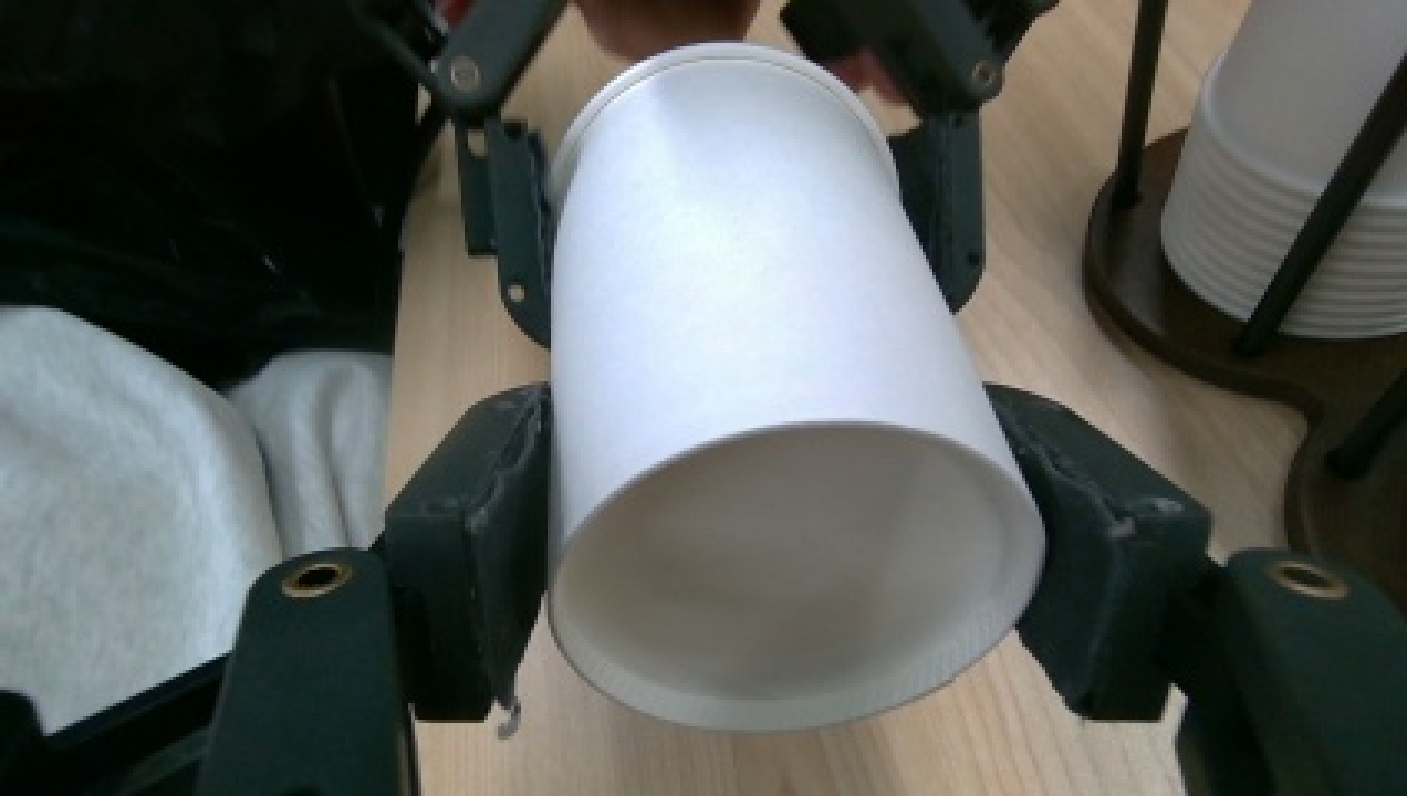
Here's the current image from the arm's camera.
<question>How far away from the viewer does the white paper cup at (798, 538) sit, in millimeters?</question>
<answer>About 77 millimeters</answer>
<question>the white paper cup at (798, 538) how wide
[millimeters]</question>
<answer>About 49 millimeters</answer>
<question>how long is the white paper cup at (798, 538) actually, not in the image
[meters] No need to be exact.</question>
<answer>About 0.10 meters</answer>
